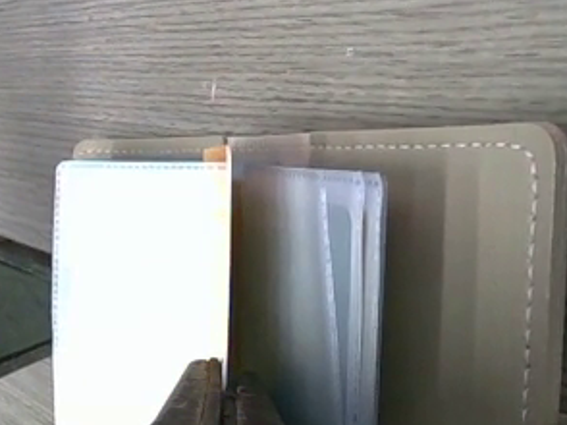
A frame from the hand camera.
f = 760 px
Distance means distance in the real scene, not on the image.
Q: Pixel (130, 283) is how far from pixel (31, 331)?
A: About 39 mm
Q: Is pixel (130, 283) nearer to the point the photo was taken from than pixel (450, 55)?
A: No
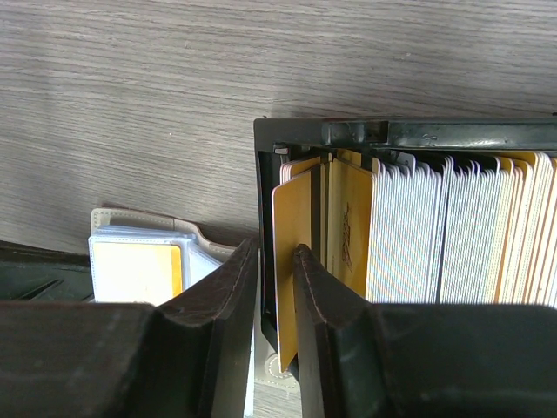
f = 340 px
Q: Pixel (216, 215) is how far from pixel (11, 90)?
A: About 163 mm
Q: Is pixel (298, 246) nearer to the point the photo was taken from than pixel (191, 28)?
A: Yes
